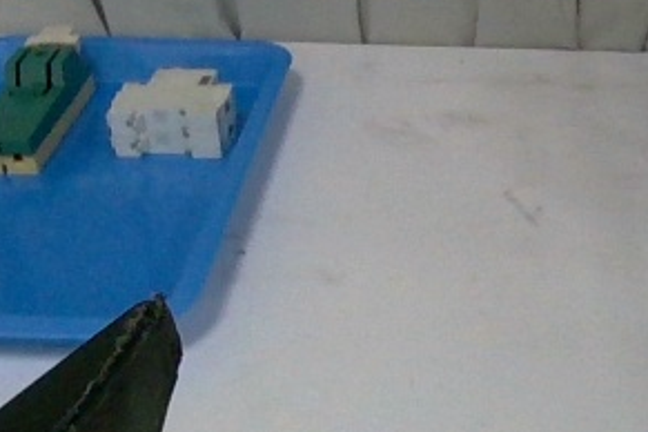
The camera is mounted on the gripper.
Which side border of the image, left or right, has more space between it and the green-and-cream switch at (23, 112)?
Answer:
Right.
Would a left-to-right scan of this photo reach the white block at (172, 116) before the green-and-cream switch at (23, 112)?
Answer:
No.
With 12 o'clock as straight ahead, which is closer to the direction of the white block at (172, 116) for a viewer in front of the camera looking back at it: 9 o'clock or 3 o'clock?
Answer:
3 o'clock.
